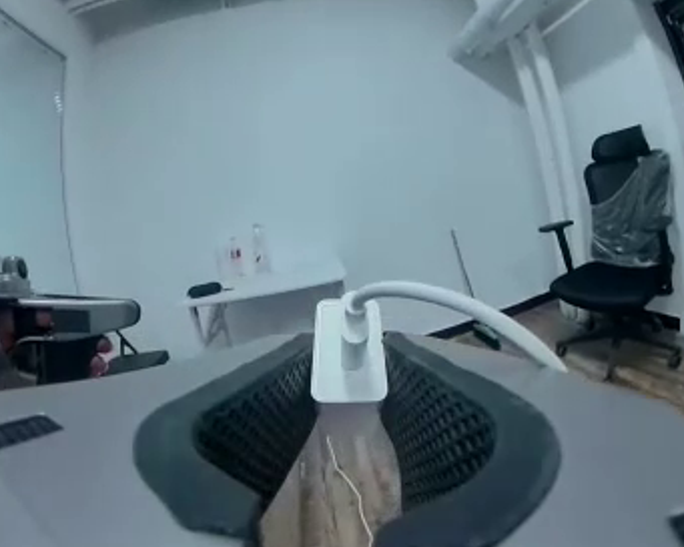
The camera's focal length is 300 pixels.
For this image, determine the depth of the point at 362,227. 2.0 metres
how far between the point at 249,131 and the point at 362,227 1.0 metres
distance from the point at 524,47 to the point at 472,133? 0.7 metres
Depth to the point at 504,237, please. 2.1 metres
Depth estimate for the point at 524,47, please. 1.5 metres
